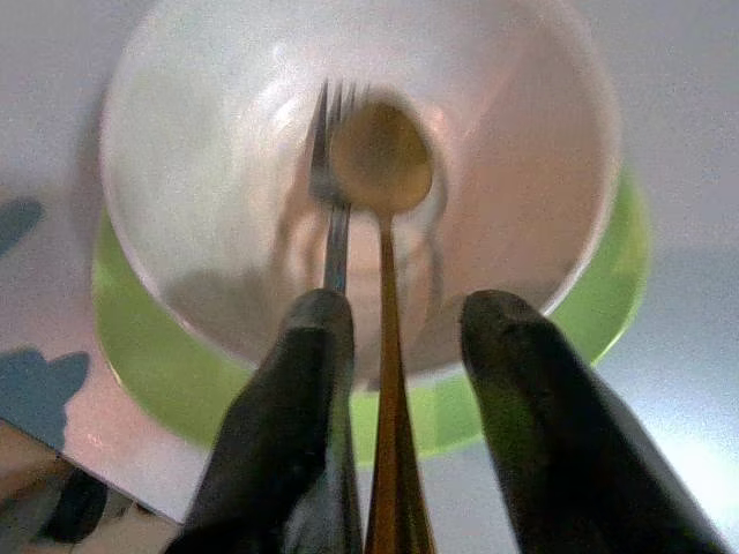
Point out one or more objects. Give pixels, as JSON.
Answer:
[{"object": "gold spoon", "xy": [382, 173]}, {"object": "fork", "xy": [322, 182]}]

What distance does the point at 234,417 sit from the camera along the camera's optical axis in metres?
0.063

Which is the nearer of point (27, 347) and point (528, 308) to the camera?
point (528, 308)

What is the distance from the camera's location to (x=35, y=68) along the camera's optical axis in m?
0.221

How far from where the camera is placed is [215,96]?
16.1 centimetres

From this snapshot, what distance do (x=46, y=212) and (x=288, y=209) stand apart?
0.113 metres

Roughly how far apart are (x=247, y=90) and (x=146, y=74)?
37 millimetres

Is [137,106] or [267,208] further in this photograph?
[267,208]

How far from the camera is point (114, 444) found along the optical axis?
188 millimetres

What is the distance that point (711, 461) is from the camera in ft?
0.590

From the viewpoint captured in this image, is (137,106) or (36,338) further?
(36,338)

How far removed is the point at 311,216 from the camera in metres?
0.183

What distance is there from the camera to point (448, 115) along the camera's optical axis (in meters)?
0.174

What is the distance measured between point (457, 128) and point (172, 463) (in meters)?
0.170

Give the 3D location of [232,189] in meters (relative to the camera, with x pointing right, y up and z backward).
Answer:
(-0.050, 0.030, -0.174)

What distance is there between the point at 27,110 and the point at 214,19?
0.128 m

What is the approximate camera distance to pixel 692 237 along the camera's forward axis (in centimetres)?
19.4

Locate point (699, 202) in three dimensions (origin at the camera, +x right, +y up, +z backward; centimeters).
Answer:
(13.9, 2.9, -19.7)
